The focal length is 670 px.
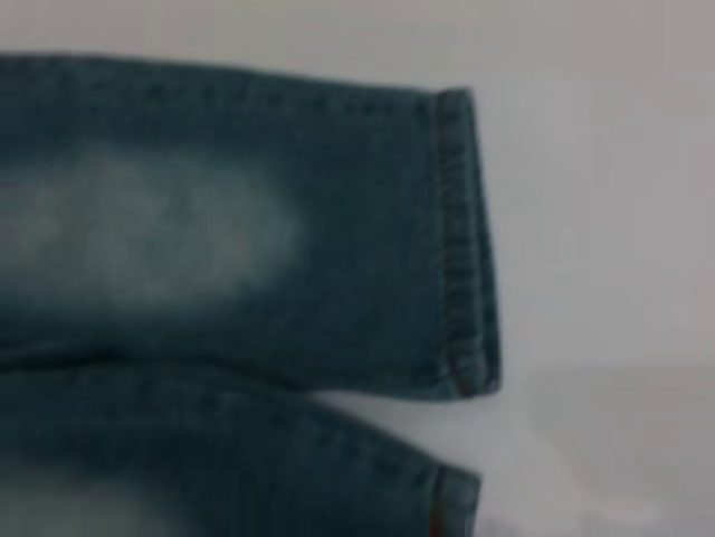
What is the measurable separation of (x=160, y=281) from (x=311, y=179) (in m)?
0.091

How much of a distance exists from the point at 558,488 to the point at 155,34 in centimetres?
33.1

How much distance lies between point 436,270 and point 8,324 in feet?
0.647

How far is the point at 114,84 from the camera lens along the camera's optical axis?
1.240 ft

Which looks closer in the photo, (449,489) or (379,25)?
(449,489)

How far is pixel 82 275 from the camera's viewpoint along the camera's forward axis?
0.319 m

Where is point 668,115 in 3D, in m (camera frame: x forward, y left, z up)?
(0.378, -0.168, 0.085)

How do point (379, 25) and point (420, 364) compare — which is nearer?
point (420, 364)

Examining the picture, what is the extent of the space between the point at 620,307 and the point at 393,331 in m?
0.106

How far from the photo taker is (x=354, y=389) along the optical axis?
11.62 inches

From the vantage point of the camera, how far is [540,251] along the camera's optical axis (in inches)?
13.03

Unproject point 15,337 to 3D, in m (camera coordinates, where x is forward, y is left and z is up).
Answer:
(0.305, 0.156, -0.030)

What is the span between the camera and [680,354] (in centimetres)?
30.5

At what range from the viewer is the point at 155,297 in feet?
1.034

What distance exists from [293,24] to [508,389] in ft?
0.842

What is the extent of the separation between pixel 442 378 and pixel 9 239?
0.707 feet

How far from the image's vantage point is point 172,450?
0.280 metres

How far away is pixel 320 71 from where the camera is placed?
392mm

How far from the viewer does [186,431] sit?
0.920 feet

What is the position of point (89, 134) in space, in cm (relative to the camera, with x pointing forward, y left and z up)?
(36.1, 14.5, 7.1)

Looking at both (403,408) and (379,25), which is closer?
(403,408)
